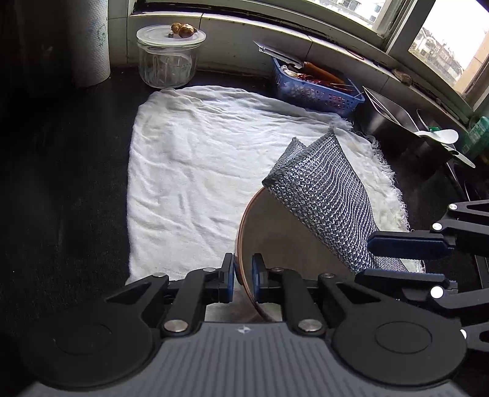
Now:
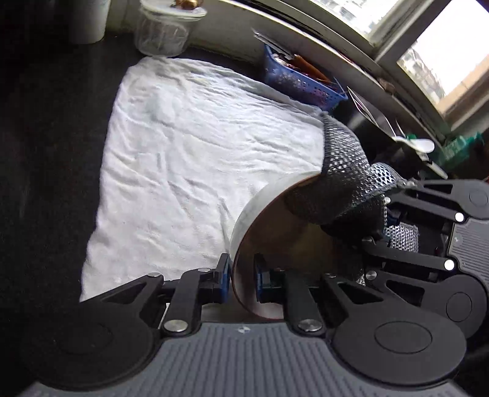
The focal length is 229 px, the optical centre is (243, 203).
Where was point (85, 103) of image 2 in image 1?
[102, 150]
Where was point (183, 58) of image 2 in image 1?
[192, 86]
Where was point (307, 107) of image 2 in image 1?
[325, 116]
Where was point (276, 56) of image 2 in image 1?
[285, 67]
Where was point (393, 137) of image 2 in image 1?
[416, 133]
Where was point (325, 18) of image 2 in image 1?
[328, 17]
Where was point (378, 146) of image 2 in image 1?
[402, 143]
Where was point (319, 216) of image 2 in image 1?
moved
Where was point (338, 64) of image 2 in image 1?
[350, 64]
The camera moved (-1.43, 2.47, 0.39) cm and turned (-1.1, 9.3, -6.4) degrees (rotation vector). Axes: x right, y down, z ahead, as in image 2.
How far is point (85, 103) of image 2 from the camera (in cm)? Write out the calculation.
Match in image 1: (102, 150)
Lens distortion: too large to triangulate
Depth ≈ 18.4 cm
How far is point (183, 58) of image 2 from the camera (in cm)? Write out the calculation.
Match in image 1: (192, 86)
Lens distortion: too large to triangulate
Depth ≈ 29.1 cm
